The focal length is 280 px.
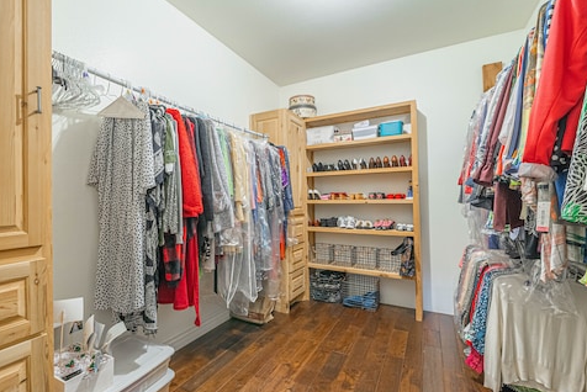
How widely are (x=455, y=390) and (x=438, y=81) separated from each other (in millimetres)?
2434

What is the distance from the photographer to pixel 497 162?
47.4 inches

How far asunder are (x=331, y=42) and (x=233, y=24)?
860mm

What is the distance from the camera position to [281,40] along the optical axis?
2.44 meters

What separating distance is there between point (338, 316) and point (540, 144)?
7.03ft

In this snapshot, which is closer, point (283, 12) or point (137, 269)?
point (137, 269)

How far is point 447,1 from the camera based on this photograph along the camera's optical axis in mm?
2053

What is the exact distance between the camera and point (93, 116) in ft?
4.87

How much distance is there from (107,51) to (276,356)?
2164 millimetres

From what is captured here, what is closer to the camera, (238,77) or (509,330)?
(509,330)

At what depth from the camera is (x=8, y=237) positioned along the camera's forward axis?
80cm

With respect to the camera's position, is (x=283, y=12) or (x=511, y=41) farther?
(x=511, y=41)

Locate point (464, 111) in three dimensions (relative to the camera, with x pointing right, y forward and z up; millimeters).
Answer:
(1511, 2640, 758)

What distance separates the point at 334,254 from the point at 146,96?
221cm

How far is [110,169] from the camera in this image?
4.56 feet

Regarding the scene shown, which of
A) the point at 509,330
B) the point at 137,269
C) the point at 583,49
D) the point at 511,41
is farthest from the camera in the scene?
the point at 511,41

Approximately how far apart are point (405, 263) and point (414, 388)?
1.09m

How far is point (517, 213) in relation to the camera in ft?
4.47

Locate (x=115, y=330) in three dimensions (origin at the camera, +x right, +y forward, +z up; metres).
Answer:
(-0.83, 1.26, -0.62)

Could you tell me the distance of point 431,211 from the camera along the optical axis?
9.06 ft

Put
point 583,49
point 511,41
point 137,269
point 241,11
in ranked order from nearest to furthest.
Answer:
1. point 583,49
2. point 137,269
3. point 241,11
4. point 511,41

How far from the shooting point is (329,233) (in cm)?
316

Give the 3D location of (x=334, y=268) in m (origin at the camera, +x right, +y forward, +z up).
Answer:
(0.38, 2.80, -0.70)
